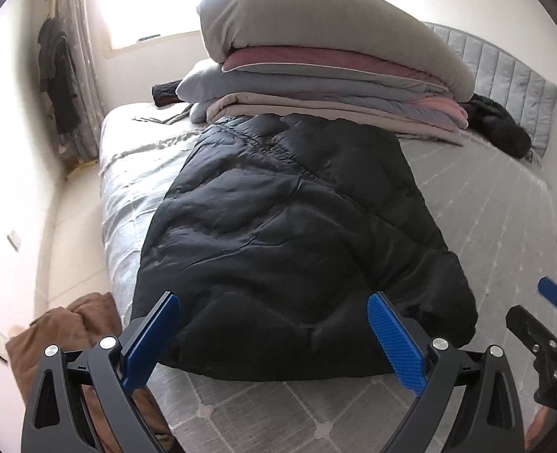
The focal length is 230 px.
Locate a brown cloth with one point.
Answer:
(72, 333)

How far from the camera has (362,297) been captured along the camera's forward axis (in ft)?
0.483

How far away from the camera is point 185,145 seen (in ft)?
1.718

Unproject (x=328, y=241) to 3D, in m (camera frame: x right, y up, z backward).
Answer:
(0.034, -0.010, -0.154)

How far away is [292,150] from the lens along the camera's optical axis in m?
0.217

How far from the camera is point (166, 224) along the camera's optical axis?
7.00 inches

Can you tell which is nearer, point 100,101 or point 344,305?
point 344,305

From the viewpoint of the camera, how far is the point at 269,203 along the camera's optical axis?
171 millimetres

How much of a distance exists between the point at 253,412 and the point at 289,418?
3.0 centimetres

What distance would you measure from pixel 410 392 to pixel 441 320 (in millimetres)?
94

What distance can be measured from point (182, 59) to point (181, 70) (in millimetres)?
121

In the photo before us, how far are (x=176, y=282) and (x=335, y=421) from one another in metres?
0.172

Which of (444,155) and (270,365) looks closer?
(270,365)

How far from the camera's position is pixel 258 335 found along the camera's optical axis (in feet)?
0.400

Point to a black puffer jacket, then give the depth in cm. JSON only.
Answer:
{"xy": [289, 228], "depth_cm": 15.7}

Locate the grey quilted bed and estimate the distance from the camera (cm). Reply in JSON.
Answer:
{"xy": [282, 417], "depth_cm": 14.4}

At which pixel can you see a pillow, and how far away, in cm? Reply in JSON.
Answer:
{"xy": [331, 68], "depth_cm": 48.5}

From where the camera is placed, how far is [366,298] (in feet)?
0.481

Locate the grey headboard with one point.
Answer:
(502,68)

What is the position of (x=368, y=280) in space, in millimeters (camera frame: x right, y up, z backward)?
(66, -39, -159)

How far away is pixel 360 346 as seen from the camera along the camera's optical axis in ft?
0.418

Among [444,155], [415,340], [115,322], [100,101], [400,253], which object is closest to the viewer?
[415,340]
